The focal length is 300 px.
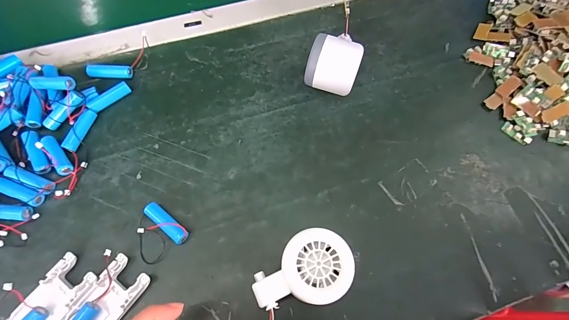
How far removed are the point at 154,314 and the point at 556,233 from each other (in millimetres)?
375

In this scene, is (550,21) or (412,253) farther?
(550,21)

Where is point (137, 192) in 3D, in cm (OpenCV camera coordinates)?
(-15.4, 3.4, 31.0)

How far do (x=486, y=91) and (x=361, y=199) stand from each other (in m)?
0.215

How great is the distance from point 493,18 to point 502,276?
0.338 m

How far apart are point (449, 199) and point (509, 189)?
68mm

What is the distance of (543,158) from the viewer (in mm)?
332

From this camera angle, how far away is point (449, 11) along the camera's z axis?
0.419 metres

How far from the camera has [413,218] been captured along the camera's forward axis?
30.6 centimetres

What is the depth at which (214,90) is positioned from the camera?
362mm

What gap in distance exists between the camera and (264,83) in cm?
36.8

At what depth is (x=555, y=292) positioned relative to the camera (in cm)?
74.4

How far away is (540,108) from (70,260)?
20.58 inches

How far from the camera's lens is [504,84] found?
14.31 inches

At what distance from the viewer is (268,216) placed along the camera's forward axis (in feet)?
1.002

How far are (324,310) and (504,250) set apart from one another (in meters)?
0.188

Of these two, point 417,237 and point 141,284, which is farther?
point 417,237

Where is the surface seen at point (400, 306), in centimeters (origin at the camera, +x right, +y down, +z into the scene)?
(10.7, 13.4, 27.3)

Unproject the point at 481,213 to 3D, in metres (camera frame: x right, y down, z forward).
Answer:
(0.204, 0.055, 0.307)

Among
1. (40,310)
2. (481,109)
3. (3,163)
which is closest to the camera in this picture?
(40,310)

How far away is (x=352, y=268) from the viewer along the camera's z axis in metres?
0.240

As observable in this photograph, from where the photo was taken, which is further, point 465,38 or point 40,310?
point 465,38

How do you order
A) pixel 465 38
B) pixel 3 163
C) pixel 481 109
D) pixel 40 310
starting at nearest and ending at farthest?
pixel 40 310 → pixel 3 163 → pixel 481 109 → pixel 465 38
